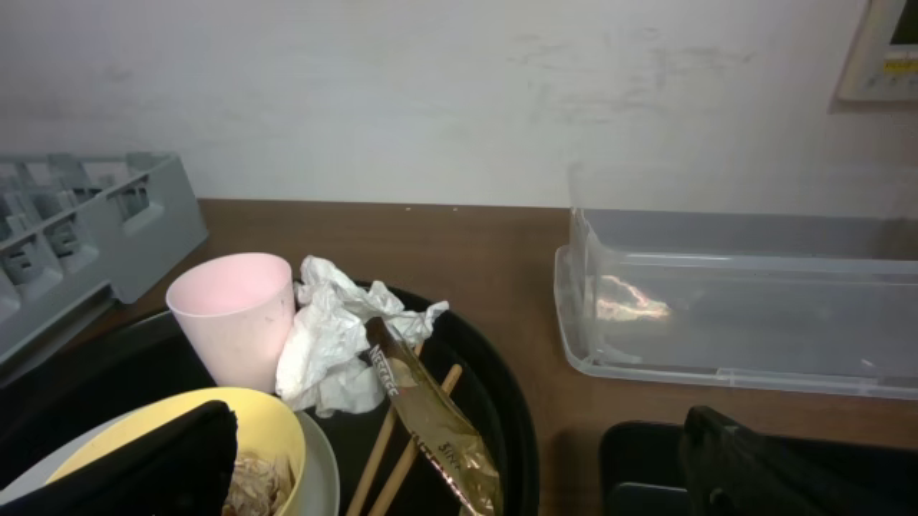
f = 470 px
Q1. With the picture turned half a revolution, where would the gripper lie relative to the pink cup at x=231, y=295, right or left?
A1. left

Q2. Which of the pink cup at x=231, y=295 or the gold-brown wrapper at x=445, y=435 would a wiper moving downward from the image's top border reach sooner?
A2. the pink cup

Q3. If the gold-brown wrapper at x=445, y=435 should be pushed toward the pink cup at x=231, y=295, do the fingers go on its left or right side in the camera image?
A3. right

